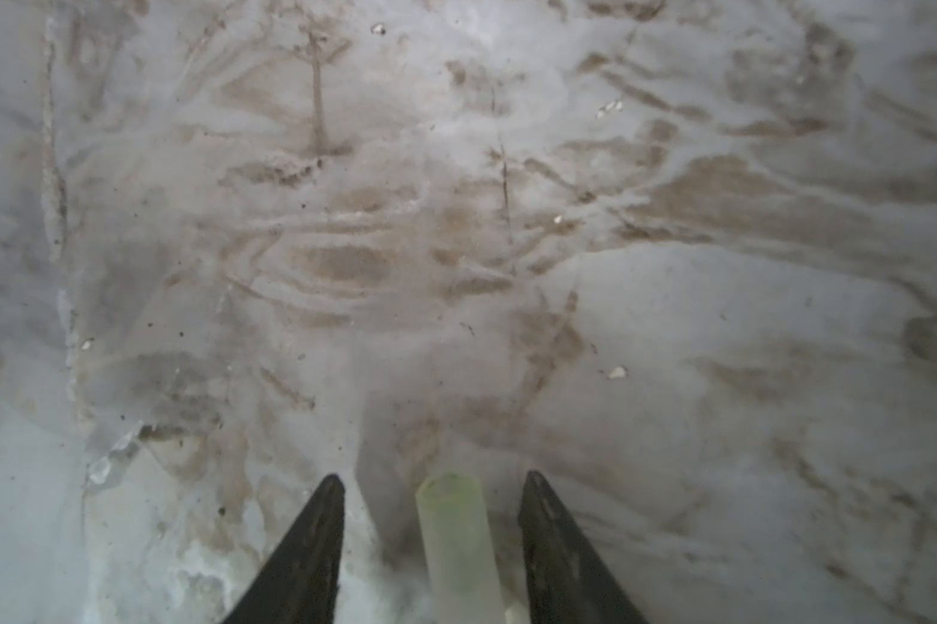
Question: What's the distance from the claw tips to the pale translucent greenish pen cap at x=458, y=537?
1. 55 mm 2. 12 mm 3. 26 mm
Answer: 2

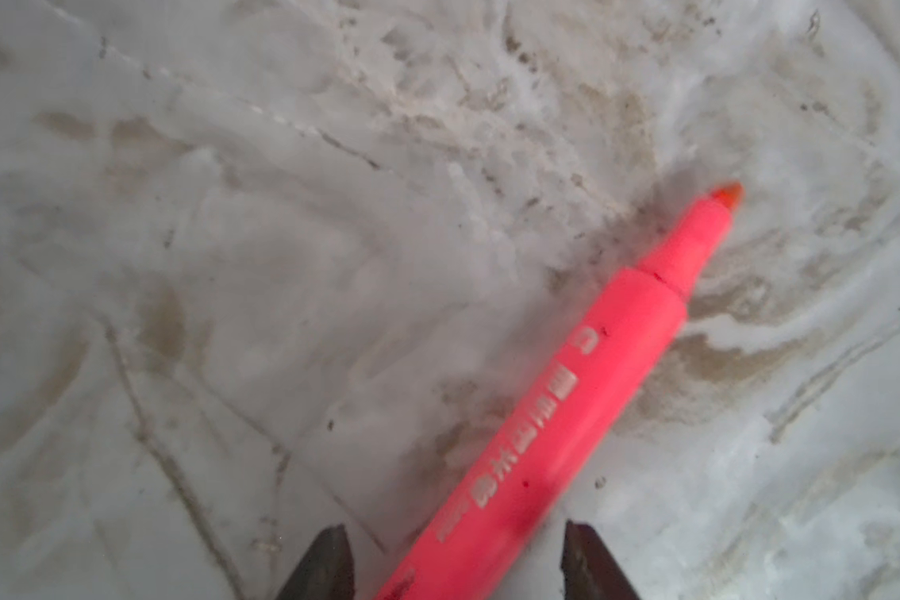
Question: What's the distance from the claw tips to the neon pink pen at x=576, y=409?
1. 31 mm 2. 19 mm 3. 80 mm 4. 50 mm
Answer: 1

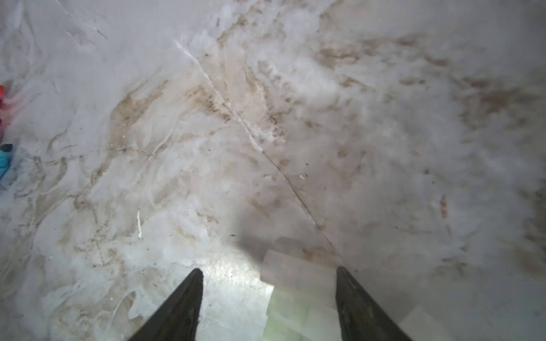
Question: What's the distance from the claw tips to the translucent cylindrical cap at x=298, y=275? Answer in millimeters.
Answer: 17 mm

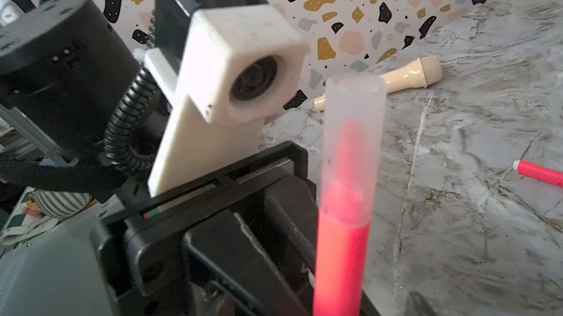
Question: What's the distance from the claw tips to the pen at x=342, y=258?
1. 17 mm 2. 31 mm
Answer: 1

